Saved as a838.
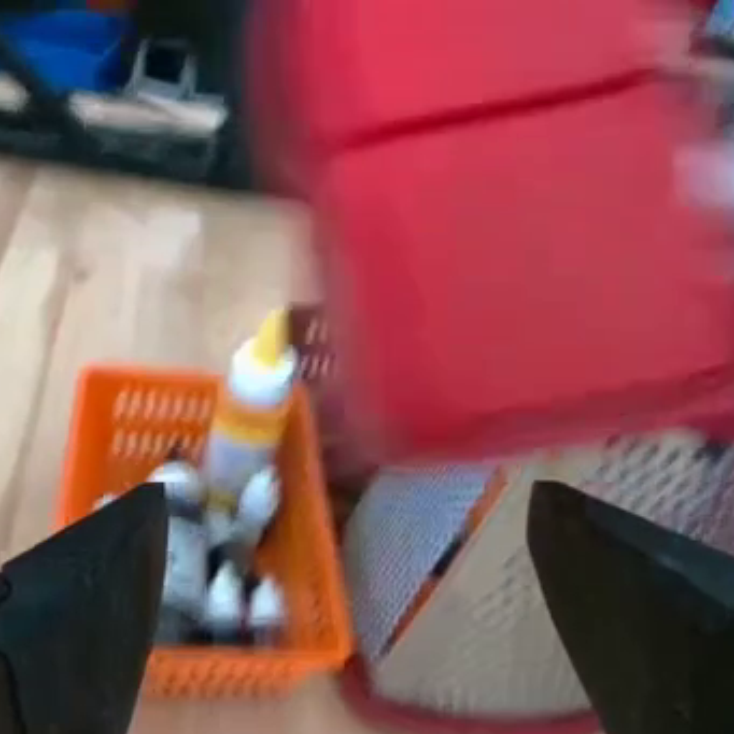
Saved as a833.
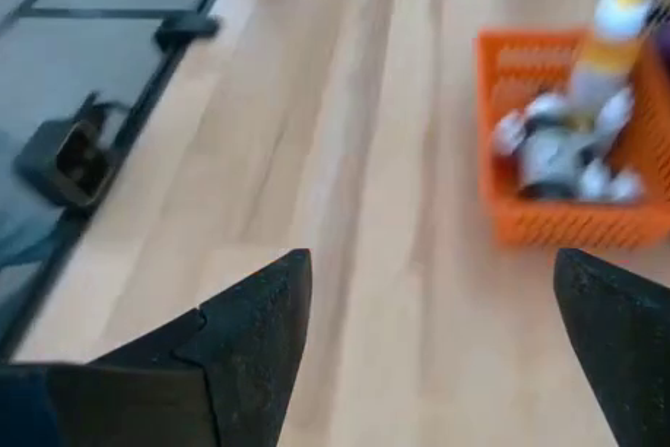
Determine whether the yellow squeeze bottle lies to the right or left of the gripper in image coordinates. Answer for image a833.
right
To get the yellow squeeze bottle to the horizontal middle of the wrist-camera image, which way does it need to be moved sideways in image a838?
right
